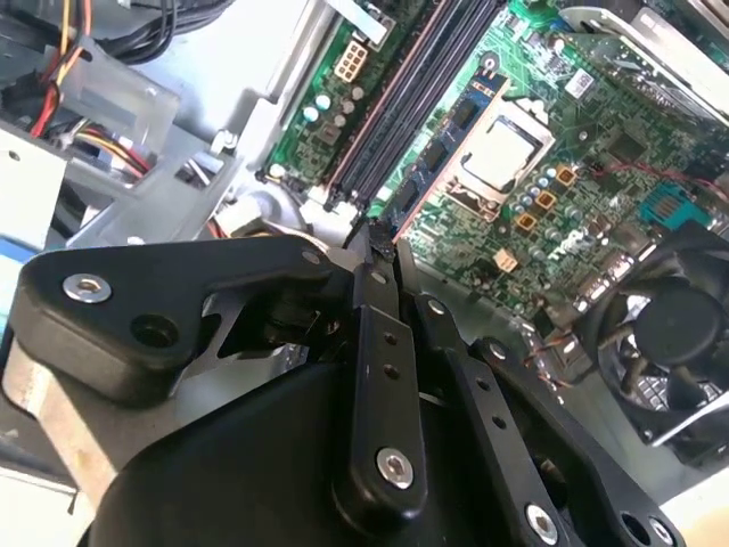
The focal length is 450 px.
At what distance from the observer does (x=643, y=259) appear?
0.281 m

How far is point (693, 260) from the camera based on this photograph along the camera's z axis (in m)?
0.238

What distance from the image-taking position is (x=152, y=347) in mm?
69

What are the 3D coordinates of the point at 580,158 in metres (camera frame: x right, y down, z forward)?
(0.137, -0.072, 0.283)

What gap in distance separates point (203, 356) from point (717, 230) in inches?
11.65

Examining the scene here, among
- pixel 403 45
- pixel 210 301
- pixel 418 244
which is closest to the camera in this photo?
pixel 210 301

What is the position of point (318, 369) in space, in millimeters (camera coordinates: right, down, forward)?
(-8, 18, 85)

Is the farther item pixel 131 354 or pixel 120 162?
pixel 120 162

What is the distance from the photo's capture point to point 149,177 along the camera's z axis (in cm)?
21.3

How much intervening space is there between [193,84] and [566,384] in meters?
0.303

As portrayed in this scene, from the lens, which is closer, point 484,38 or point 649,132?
point 484,38

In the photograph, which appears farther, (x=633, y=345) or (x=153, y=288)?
(x=633, y=345)

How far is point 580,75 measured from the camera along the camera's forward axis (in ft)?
0.843

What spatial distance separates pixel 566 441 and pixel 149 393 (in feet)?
0.261

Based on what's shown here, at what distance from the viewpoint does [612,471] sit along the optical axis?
0.087m

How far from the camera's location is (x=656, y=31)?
0.184 m

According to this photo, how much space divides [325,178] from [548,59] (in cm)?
14.5

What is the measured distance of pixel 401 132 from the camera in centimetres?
26.5

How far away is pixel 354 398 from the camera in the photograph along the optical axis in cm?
7.3

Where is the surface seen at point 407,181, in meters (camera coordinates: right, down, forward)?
(0.016, -0.033, 0.162)

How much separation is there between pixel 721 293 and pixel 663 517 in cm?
18.4

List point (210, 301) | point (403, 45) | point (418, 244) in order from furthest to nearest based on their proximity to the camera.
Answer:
1. point (418, 244)
2. point (403, 45)
3. point (210, 301)

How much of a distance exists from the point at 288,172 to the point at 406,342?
0.211 meters
